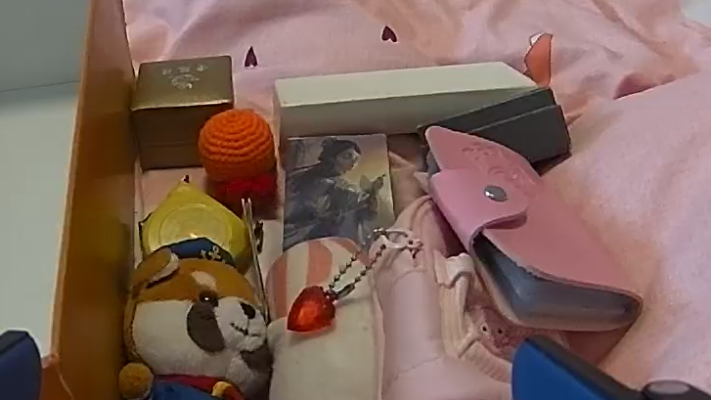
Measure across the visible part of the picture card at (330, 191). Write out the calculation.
Physical size ≈ 5.6 cm
Opposite edges: (283, 194), (390, 189)
Size in the image = √((390 - 283)² + (194 - 189)²) = 107 px
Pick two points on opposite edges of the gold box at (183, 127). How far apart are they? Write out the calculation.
Physical size ≈ 6.8 cm
Opposite edges: (179, 59), (186, 168)
Size in the image = √((186 - 179)² + (168 - 59)²) = 109 px
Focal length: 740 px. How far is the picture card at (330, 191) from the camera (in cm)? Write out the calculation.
Distance from the camera = focal length × physical size / size in the image = 740 × 5.6 / 107 = 38.7 cm
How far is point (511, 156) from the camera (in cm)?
32.8
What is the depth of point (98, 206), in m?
0.280
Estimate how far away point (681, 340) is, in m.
0.241
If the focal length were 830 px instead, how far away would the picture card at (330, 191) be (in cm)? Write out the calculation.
Distance from the camera = focal length × physical size / size in the image = 830 × 5.6 / 107 = 43.4 cm
